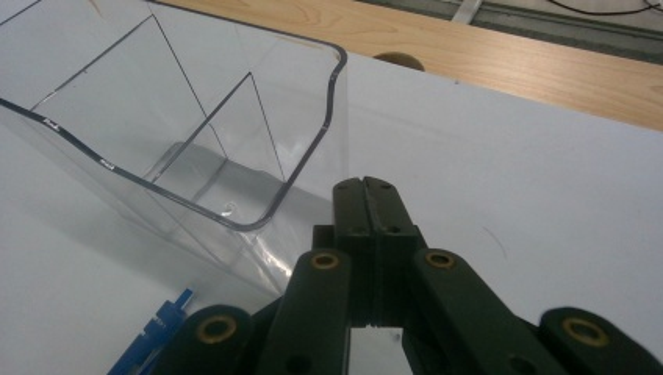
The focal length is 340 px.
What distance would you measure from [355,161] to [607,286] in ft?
0.46

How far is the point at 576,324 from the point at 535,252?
12.8 centimetres

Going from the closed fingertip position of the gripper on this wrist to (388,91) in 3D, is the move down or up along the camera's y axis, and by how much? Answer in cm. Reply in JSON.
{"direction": "up", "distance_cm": 7.3}

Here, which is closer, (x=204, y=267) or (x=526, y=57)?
(x=204, y=267)

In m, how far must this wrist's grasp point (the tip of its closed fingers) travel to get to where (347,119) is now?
0.12

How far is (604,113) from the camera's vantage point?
23.9 cm

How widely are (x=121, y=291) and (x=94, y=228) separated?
0.05 m

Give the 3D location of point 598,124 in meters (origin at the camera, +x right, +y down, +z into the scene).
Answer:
(0.167, -0.039, 0.210)

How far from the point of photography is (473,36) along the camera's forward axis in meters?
0.29

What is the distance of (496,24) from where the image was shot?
1324 millimetres

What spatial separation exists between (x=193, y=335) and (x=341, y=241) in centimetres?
3.7

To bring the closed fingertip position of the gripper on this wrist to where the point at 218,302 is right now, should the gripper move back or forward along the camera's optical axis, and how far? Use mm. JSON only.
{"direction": "forward", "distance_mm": 53}

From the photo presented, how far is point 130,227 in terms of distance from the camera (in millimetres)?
192

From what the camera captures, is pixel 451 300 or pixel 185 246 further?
pixel 185 246

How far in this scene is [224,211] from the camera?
0.633 ft

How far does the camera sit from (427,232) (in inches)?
7.01

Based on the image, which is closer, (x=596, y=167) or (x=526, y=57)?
(x=596, y=167)

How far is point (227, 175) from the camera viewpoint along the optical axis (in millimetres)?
207

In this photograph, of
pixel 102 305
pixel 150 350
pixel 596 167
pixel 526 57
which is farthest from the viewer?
pixel 526 57

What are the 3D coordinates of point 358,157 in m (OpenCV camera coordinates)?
(0.017, -0.018, 0.207)

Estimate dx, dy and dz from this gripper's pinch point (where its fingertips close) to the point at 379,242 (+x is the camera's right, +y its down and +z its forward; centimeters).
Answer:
(0.2, 0.6, -3.4)

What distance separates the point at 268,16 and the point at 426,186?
24.7cm

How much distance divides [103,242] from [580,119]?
29.4 cm

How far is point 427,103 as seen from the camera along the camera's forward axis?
0.748ft

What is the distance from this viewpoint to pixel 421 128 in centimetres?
21.6

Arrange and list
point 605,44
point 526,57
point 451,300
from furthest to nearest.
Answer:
point 605,44, point 526,57, point 451,300

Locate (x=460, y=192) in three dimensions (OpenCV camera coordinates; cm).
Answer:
(7.2, 0.4, 19.0)
